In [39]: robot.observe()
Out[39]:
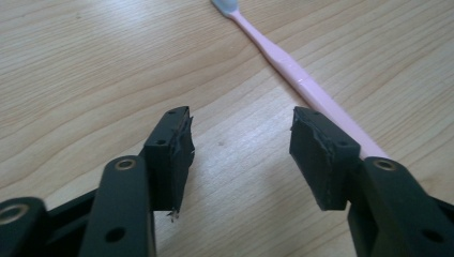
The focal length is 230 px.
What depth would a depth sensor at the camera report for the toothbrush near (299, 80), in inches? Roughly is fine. 6 inches
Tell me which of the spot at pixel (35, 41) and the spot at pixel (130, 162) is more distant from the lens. The spot at pixel (35, 41)
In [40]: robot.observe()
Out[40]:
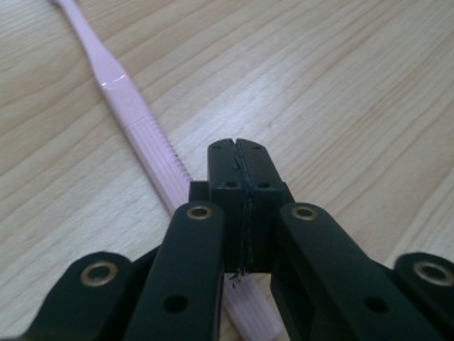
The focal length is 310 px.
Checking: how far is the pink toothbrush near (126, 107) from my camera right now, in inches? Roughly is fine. 5 inches
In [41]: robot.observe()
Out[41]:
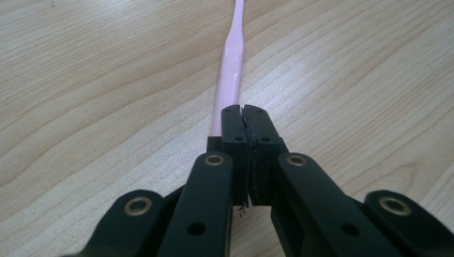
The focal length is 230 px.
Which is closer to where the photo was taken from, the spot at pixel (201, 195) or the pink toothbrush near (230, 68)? The spot at pixel (201, 195)
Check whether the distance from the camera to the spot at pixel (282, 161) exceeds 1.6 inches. Yes
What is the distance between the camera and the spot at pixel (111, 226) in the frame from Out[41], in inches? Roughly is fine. 2 inches
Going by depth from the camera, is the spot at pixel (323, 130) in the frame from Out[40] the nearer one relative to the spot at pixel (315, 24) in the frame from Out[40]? Yes
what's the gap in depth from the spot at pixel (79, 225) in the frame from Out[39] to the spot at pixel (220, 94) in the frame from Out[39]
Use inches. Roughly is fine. 3 inches
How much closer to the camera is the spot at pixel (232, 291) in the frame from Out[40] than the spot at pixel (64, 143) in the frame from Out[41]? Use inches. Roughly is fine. 1 inch
